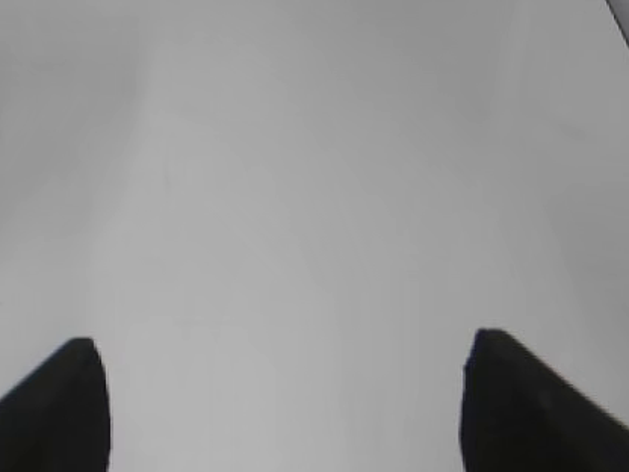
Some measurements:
- I'd like the distance from the camera to the point at [274, 365].
[a] 36.5 inches
[b] 14.6 inches
[c] 57.8 inches
[d] 23.1 inches
- b
- So how far away from us is the point at [312, 204] in this picture?
[a] 10.9 inches
[b] 4.5 inches
[c] 17.0 inches
[d] 7.0 inches
- c
- So how far away from us is the point at [80, 201] in this picture?
[a] 16.5 inches
[b] 10.9 inches
- a
- What's the z-distance of the point at [626, 111] from the camera?
[a] 12.0 inches
[b] 7.2 inches
[c] 19.8 inches
- c
- Find the distance between the point at [21, 300] and the camera.
[a] 14.9 inches
[b] 60.9 inches
[c] 7.4 inches
[d] 30.1 inches
- a
